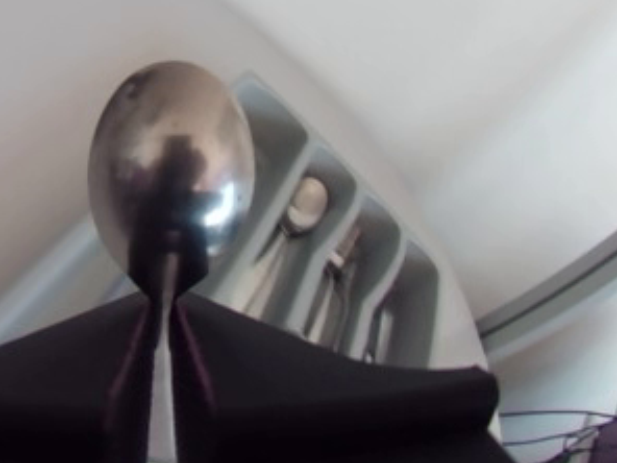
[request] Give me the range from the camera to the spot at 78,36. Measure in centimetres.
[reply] About 36.8cm
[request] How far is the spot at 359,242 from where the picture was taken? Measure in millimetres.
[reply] About 470mm
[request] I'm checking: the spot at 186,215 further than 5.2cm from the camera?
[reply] Yes
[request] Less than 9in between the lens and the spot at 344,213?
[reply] No
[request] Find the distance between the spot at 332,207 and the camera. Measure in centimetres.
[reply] About 44.6cm
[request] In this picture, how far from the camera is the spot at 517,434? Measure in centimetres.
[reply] About 99.2cm
